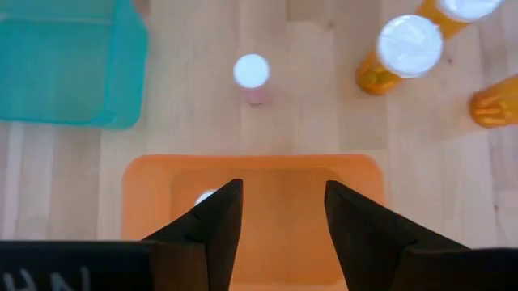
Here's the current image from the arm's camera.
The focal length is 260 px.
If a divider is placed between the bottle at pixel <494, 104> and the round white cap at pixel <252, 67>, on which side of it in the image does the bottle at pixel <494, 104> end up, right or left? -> Right.
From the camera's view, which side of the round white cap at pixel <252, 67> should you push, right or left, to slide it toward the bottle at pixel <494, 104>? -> Left.
